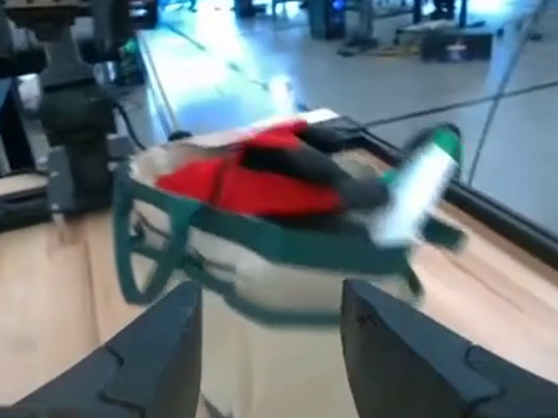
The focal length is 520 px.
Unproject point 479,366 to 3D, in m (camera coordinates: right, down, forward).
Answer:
(0.026, 0.021, 0.071)

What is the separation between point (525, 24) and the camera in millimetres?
4857

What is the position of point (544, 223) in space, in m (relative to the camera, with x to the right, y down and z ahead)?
(1.021, 0.056, 2.110)

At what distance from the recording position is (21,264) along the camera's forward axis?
0.528m

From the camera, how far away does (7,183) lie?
707 mm

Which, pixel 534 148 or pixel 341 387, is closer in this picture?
pixel 341 387

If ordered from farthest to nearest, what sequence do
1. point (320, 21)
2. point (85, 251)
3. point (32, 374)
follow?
point (320, 21) > point (85, 251) > point (32, 374)

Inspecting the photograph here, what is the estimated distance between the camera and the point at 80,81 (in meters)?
0.569

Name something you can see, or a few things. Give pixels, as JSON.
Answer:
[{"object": "bag", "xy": [263, 305]}]

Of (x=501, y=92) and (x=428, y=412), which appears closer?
(x=428, y=412)

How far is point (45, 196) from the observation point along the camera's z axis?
63.6 cm

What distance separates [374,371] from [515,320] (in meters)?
0.372

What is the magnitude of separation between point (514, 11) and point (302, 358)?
5373 millimetres

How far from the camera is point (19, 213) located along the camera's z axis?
1.949 feet

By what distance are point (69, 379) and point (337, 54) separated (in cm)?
484.8

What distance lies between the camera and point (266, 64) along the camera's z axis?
456.4 cm

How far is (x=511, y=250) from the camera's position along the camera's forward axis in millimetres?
503

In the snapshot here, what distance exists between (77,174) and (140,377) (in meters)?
0.595
